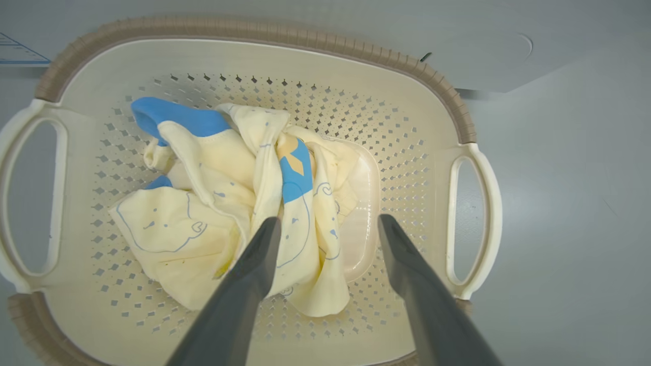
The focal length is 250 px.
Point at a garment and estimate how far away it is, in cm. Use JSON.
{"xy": [254, 174], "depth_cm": 18.6}
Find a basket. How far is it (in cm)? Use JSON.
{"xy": [95, 315], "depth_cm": 15.5}
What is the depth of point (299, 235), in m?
0.192
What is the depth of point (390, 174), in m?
0.267
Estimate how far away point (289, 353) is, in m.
0.178
